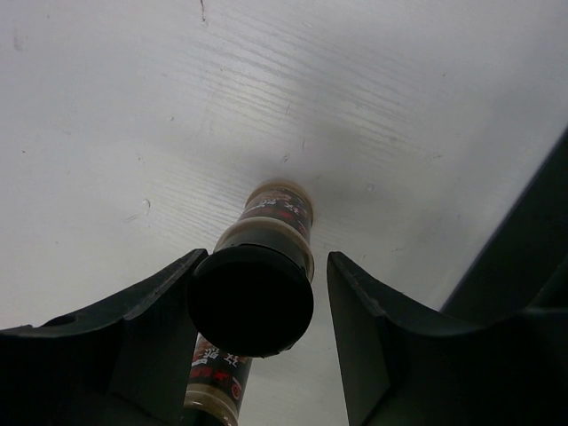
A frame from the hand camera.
| larger camera distance point (392, 172) or the black-capped bottle at (251, 302) | Point (392, 172). |
| direct distance point (429, 247)–the black-capped bottle at (251, 302) | 0.139 metres. |
| range point (15, 216) to point (466, 161) | 0.279 metres. |
